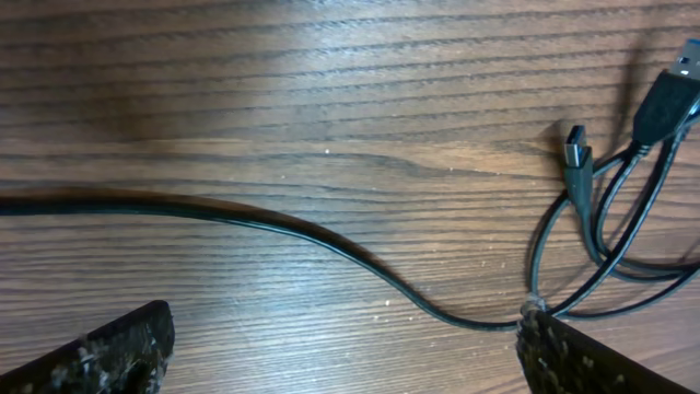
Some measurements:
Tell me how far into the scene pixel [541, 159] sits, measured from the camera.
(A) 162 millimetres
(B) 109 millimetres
A
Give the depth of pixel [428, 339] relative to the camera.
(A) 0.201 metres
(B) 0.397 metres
A
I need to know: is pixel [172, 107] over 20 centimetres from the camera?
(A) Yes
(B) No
B
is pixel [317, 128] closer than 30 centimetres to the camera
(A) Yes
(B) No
A
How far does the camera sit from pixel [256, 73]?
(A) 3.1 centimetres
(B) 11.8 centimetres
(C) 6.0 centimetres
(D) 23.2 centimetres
B
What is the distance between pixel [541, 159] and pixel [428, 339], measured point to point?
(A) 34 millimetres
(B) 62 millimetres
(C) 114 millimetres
C
